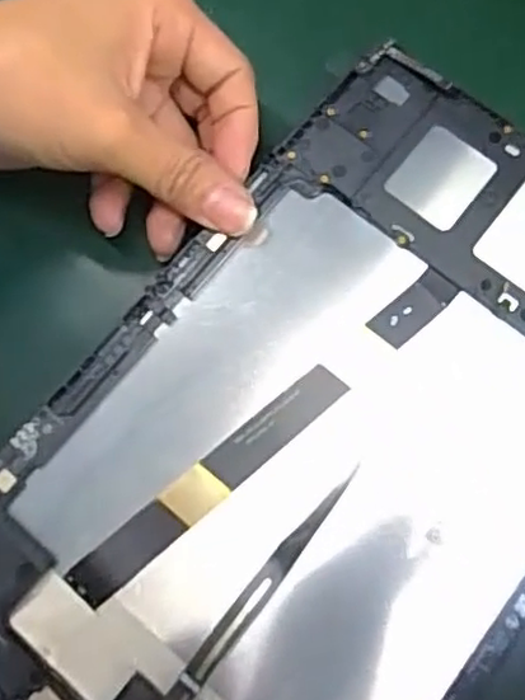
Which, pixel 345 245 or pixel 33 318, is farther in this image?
pixel 345 245

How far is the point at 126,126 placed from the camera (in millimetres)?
243

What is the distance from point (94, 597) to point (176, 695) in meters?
0.036

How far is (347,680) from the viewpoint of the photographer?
443mm

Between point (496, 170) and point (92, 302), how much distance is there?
15.4 centimetres

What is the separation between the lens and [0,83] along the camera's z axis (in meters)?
0.234

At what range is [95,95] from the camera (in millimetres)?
237

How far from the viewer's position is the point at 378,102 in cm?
27.2

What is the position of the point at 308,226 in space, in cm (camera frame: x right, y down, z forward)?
(2.4, -6.5, 40.9)

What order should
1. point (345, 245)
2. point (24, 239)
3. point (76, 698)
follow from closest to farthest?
point (76, 698) → point (24, 239) → point (345, 245)

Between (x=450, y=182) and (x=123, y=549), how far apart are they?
0.152m

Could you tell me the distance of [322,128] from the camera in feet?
0.893

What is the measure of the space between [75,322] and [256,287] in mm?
135

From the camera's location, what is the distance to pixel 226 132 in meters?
0.267

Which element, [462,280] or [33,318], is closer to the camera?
[462,280]

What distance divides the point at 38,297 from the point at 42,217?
0.096 ft

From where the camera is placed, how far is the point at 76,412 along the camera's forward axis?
265 millimetres

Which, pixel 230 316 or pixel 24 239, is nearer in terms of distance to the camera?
pixel 24 239

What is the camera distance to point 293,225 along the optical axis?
409 millimetres

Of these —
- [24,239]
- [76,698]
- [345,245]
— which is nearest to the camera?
[76,698]

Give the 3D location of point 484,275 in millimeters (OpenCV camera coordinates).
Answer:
(72, -25, 253)

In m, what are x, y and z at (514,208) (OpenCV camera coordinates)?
(0.085, -0.048, 0.259)
